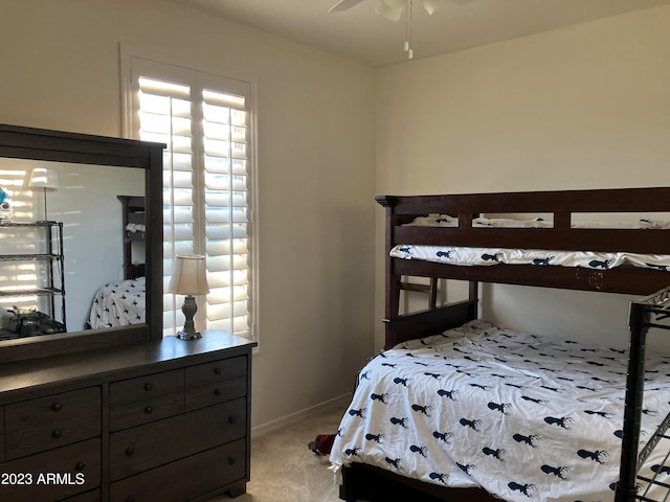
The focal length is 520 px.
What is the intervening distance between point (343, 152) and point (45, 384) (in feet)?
8.10

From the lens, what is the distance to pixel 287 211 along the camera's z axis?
337 centimetres

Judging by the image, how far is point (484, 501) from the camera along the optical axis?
2107 millimetres

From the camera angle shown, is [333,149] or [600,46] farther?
[333,149]

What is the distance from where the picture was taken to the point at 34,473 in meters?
1.88

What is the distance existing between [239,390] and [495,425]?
1.20 meters

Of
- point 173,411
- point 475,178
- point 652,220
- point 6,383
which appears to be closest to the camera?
point 6,383

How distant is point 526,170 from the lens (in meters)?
3.29

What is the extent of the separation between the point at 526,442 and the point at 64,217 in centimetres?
215

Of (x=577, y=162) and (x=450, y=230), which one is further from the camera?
(x=577, y=162)

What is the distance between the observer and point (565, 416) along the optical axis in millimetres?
1947

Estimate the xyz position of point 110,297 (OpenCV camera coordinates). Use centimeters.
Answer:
(-105, 22, 243)

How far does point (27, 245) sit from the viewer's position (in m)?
2.20

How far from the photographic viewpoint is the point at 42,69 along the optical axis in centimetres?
231

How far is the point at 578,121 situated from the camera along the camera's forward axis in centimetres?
307

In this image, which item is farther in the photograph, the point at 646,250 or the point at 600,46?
the point at 600,46

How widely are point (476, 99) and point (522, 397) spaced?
83.3 inches

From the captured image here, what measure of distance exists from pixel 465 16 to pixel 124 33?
5.96 feet

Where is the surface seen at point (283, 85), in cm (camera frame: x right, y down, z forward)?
(-33, -106, 329)

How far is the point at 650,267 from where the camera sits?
1.97m

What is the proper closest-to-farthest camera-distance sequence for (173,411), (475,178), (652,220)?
(173,411) < (652,220) < (475,178)

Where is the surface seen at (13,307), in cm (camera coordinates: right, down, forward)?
(-134, 24, 216)

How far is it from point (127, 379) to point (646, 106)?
9.75ft
